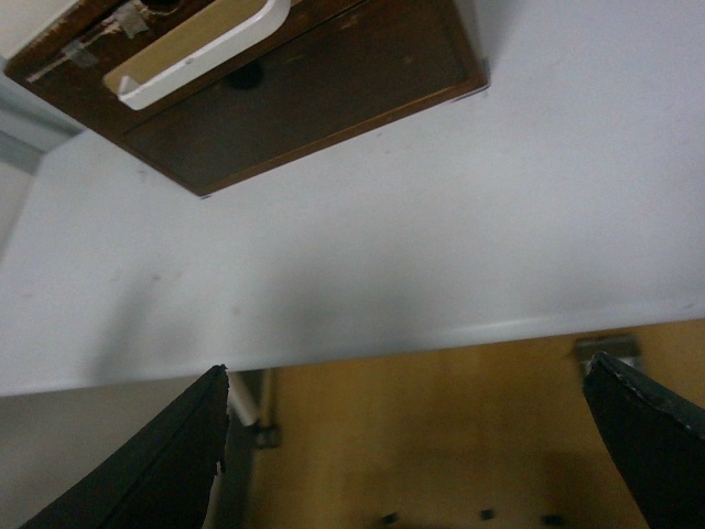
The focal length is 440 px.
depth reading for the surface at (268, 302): 15.9 in
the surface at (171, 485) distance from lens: 3.0 in
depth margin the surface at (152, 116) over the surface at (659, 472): 12.4 in
